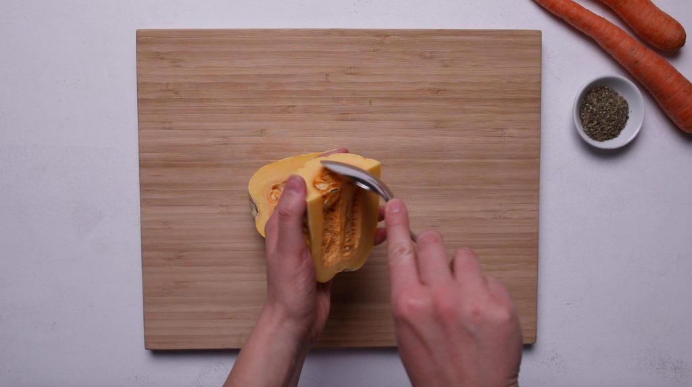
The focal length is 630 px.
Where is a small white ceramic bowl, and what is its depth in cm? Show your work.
Location: (631, 101)
Edges: (610, 148), (617, 76)
Apparent span = sqrt((617 - 610)^2 + (148 - 76)^2) = 72 px
Real span ≈ 7.8 cm
Distance from the camera = focal length * real span / apparent span = 630 * 7.8 / 72 = 68.2 cm
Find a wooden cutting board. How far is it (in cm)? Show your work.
Location: (319, 107)
Edges: (142, 196), (538, 123)
Apparent span = sqrt((538 - 142)^2 + (196 - 123)^2) = 403 px
Real span ≈ 42.2 cm
Distance from the camera = focal length * real span / apparent span = 630 * 42.2 / 403 = 66.0 cm
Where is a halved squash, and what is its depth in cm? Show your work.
Location: (326, 210)
Edges: (269, 165), (370, 248)
Apparent span = sqrt((370 - 269)^2 + (248 - 165)^2) = 131 px
Real span ≈ 12.4 cm
Distance from the camera = focal length * real span / apparent span = 630 * 12.4 / 131 = 59.6 cm
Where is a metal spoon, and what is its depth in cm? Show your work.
Location: (362, 180)
Edges: (323, 159), (415, 234)
Apparent span = sqrt((415 - 323)^2 + (234 - 159)^2) = 119 px
Real span ≈ 10.4 cm
Distance from the camera = focal length * real span / apparent span = 630 * 10.4 / 119 = 55.1 cm
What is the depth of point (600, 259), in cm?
70.5
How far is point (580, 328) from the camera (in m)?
0.71
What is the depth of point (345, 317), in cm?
68.3
